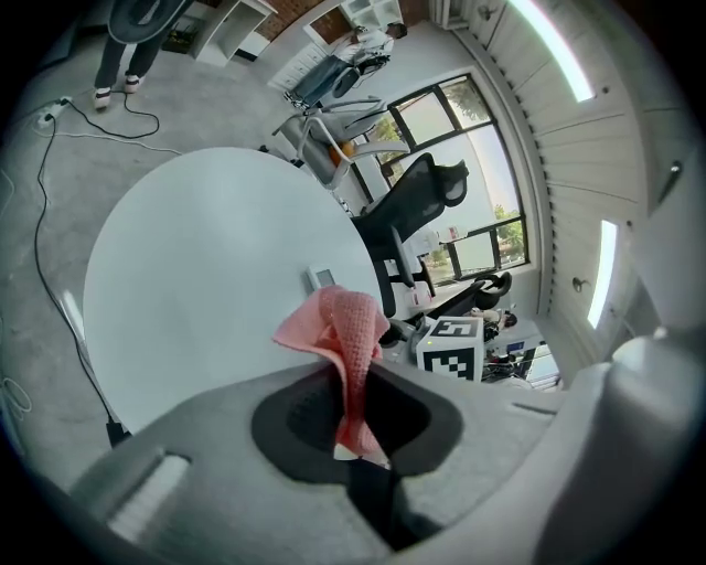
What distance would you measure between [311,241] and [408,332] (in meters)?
0.213

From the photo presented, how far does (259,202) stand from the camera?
0.201 m

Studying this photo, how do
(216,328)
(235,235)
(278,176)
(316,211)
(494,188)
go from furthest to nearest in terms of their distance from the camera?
1. (494,188)
2. (316,211)
3. (278,176)
4. (235,235)
5. (216,328)

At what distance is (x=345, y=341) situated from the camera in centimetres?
9.2

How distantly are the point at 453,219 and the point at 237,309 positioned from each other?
3297mm

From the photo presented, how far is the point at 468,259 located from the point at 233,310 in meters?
3.591

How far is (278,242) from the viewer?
8.52 inches

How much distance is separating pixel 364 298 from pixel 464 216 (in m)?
3.311

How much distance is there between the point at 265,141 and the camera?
3.379ft

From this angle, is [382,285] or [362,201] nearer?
[382,285]

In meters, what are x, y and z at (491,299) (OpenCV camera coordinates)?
(0.660, 0.098, 0.655)

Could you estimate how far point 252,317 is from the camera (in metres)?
0.164

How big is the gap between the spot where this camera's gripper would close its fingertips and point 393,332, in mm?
149

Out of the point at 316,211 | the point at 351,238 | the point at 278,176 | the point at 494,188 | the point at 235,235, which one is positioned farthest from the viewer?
the point at 494,188

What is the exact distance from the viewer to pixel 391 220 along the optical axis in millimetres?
887

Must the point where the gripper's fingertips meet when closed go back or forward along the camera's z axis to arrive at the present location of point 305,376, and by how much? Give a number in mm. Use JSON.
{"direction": "back", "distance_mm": 36}

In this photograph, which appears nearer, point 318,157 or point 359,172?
point 318,157

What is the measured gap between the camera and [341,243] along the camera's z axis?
0.348 m

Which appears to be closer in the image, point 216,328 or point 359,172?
point 216,328

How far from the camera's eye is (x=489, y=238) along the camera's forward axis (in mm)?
2513

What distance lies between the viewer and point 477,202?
233.7 centimetres

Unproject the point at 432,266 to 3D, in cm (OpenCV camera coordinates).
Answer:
(163.1, -25.5, 318.0)

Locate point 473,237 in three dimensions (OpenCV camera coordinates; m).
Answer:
(2.214, -0.753, 2.609)

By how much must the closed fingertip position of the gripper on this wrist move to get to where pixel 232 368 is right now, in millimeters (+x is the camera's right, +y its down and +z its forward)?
(-125, 34, 21)

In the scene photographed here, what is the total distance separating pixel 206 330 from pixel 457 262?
357.8 centimetres

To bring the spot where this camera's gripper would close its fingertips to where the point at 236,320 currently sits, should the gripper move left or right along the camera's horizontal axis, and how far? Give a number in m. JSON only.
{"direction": "left", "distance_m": 0.126}

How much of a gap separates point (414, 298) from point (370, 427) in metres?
3.122
